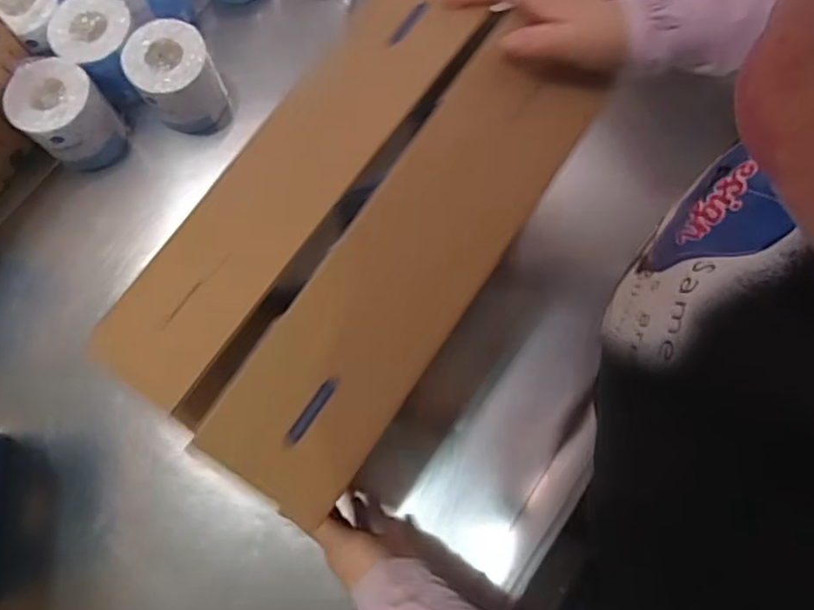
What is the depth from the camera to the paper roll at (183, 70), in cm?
80.9
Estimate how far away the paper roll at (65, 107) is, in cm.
78.6
